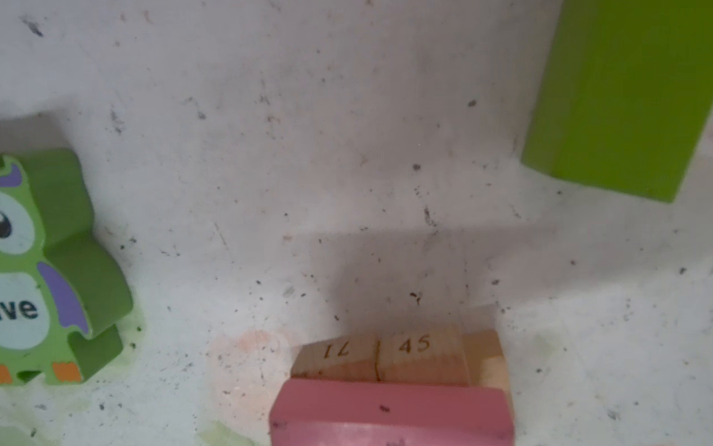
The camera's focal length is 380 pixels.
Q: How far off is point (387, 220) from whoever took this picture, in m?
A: 0.121
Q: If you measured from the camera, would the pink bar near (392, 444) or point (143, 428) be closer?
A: pink bar near (392, 444)
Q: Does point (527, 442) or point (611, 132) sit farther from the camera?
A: point (527, 442)
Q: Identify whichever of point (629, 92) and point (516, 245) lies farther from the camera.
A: point (516, 245)
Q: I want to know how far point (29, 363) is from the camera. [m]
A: 0.134
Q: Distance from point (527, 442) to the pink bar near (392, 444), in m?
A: 0.076
